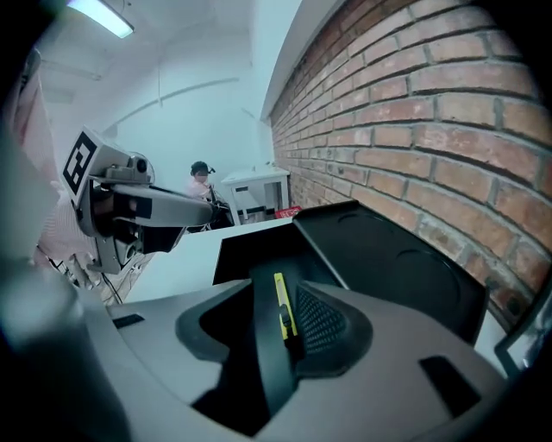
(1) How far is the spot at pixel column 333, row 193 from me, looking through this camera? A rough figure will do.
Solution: 52 centimeters.
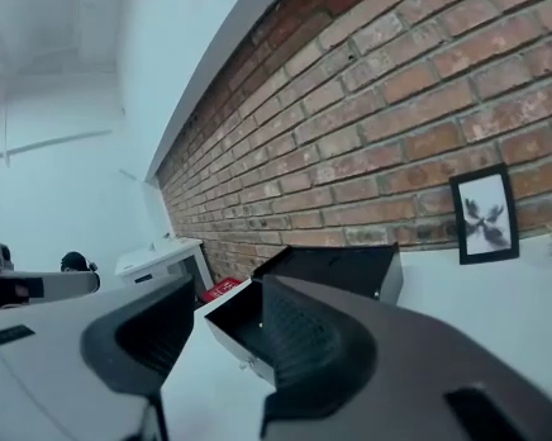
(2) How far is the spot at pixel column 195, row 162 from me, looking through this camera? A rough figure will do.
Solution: 97 centimeters.
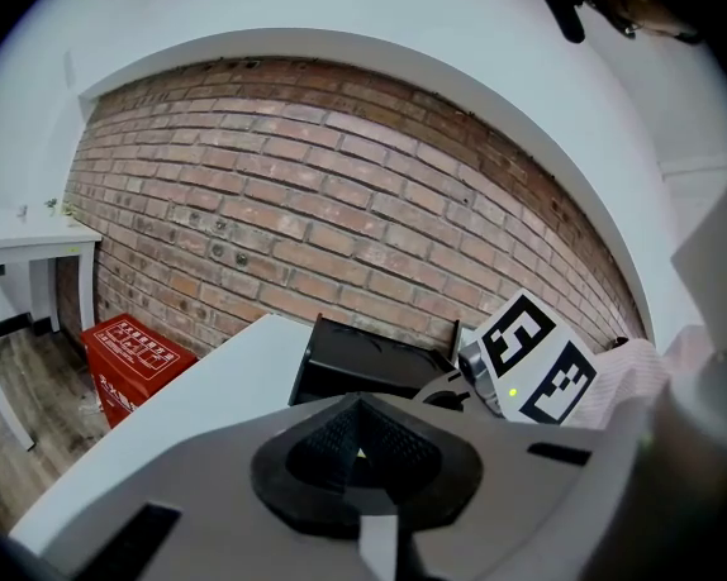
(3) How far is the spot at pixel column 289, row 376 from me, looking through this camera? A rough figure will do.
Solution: 26 centimeters.
